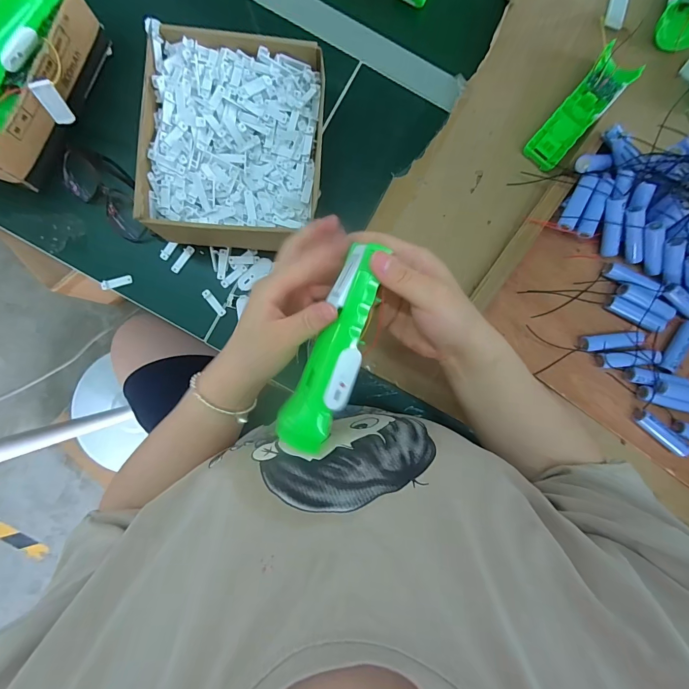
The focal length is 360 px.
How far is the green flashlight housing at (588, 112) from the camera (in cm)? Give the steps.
Edge pixels: (615, 40), (522, 152)
True span ~ 17.5 cm
Apparent span = sqrt((615 - 522)**2 + (152 - 40)**2) = 146 px
Depth = focal length * true span / apparent span = 360 * 17.5 / 146 = 43.2 cm
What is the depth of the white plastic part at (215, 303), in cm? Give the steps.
Edge pixels: (203, 290), (223, 315)
True span ~ 4.0 cm
Apparent span = sqrt((223 - 203)**2 + (315 - 290)**2) = 32 px
Depth = focal length * true span / apparent span = 360 * 4.0 / 32 = 45.0 cm
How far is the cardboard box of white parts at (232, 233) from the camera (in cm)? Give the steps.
Edge pixels: (229, 31), (229, 247)
True span ~ 24.6 cm
Apparent span = 247 - 31 = 216 px
Depth = focal length * true span / apparent span = 360 * 24.6 / 216 = 41.0 cm
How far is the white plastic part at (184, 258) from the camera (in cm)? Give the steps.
Edge pixels: (192, 246), (173, 272)
True span ~ 4.0 cm
Apparent span = sqrt((192 - 173)**2 + (272 - 246)**2) = 32 px
Depth = focal length * true span / apparent span = 360 * 4.0 / 32 = 45.0 cm
